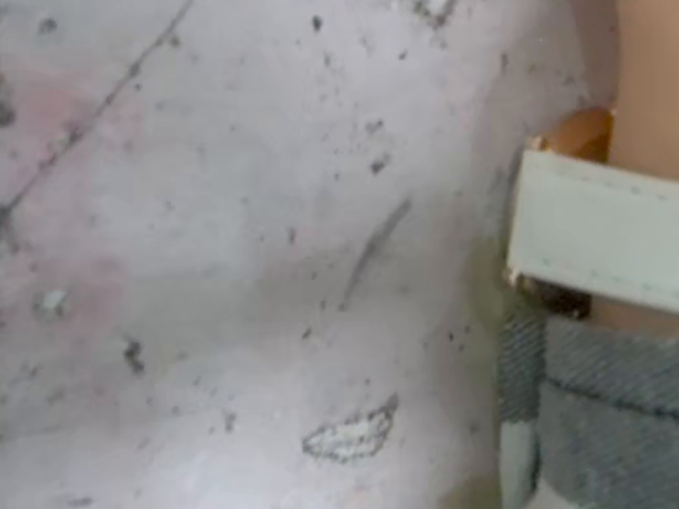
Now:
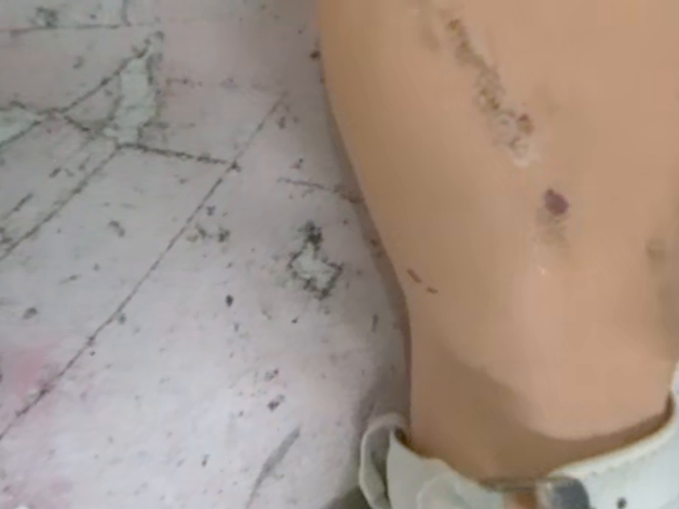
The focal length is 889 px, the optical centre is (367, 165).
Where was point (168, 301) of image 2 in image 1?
[235, 20]
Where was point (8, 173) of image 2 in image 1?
out of view
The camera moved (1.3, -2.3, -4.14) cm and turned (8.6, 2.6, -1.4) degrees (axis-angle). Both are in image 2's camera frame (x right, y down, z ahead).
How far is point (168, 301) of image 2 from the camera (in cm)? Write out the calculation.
In image 1: (235, 20)
Lens distortion: small, but non-square pixels can throw off triangulation
Depth: about 15.5 cm
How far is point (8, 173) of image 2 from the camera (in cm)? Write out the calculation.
In image 1: out of view, so can't triangulate
Depth: about 14.1 cm
